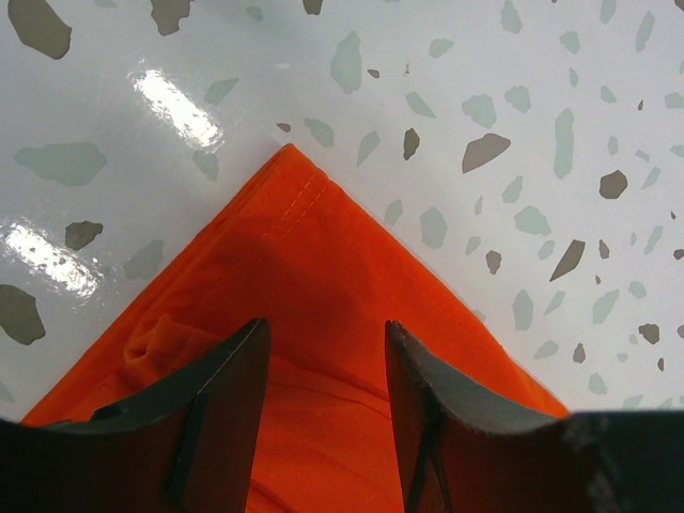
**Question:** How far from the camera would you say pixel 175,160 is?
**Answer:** ~14.4 cm.

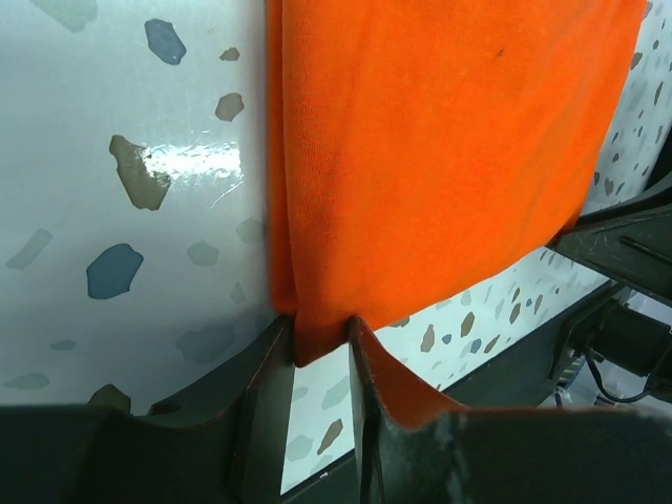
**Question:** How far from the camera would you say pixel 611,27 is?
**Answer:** ~19.7 cm.

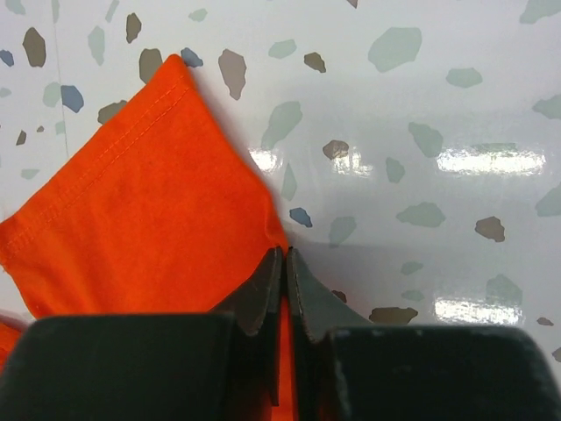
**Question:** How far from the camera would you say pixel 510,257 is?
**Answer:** ~12.8 cm.

